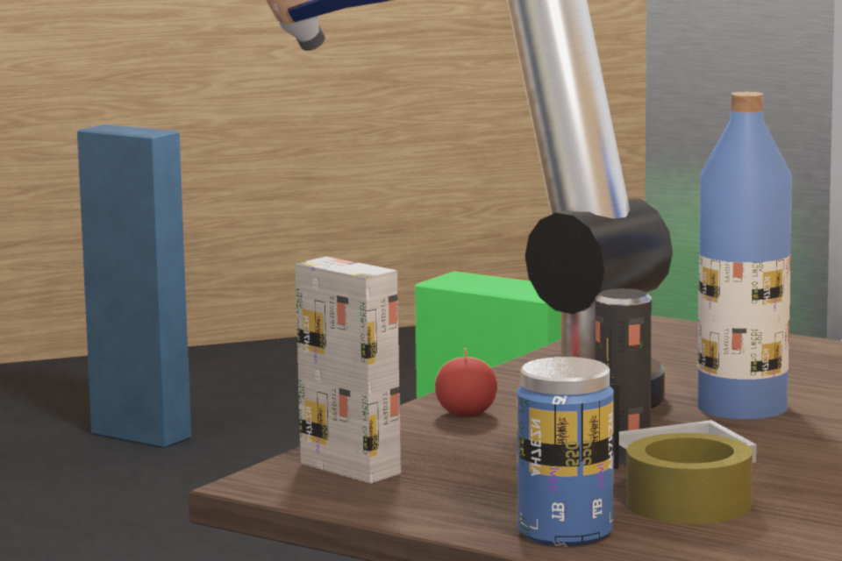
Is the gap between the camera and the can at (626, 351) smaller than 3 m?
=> yes
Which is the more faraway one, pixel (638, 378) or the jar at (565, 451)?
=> pixel (638, 378)
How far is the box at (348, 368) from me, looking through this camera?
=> That's 2.04 m.
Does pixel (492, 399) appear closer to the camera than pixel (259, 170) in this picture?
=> yes
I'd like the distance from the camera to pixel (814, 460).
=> Approximately 2.10 m.
